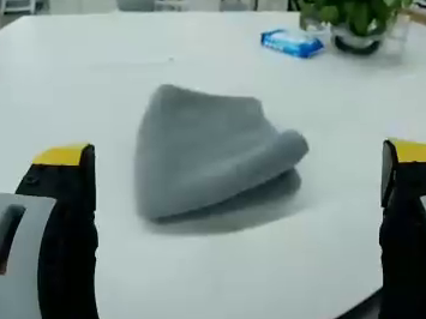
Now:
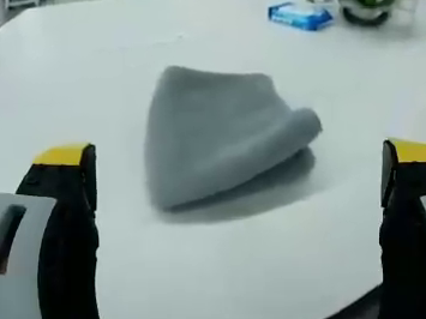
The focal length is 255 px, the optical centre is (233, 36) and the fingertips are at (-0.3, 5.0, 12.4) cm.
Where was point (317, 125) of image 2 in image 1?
[304, 147]
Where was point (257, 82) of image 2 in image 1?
[247, 104]
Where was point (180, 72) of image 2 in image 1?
[173, 90]
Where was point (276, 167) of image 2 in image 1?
[261, 186]
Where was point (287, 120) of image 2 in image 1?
[273, 142]
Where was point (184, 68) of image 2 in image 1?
[177, 87]
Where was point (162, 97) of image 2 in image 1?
[155, 112]
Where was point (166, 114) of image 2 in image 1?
[157, 129]
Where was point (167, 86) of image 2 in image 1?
[160, 103]
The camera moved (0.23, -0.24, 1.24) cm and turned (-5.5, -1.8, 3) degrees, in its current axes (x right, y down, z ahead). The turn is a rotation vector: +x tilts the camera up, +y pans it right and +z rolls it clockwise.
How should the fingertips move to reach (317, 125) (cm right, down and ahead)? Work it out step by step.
In image 1: (304, 147)
Lens distortion: too large to triangulate
Estimated depth ≈ 23.6 cm
Right of the camera ≈ 8.4 cm
Down from the camera ≈ 8.9 cm
Offset = (right, down, depth) - fingertips = (8.4, 8.9, 23.6) - (-0.3, 5.0, 12.4) = (8.7, 3.9, 11.2) cm
If I closed now, would that point be between the fingertips? no
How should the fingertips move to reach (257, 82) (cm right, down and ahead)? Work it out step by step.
In image 1: (247, 104)
Lens distortion: small
With the camera's turn undone = (247, 104) rotated by (5.5, 1.8, -3) degrees = (258, 77)
Parallax in y = 77 - 82 = -5 px, too small to triangulate
Estimated depth ≈ 34.4 cm
Right of the camera = (x - centre x) · depth / focal length = (257 - 233) · 34.4 / 255 = 3.2 cm
Down from the camera = (y - centre y) · depth / focal length = (82 - 36) · 34.4 / 255 = 6.2 cm
Offset = (right, down, depth) - fingertips = (3.2, 6.2, 34.4) - (-0.3, 5.0, 12.4) = (3.5, 1.2, 22.0) cm
If I closed now, would that point be between the fingertips? no
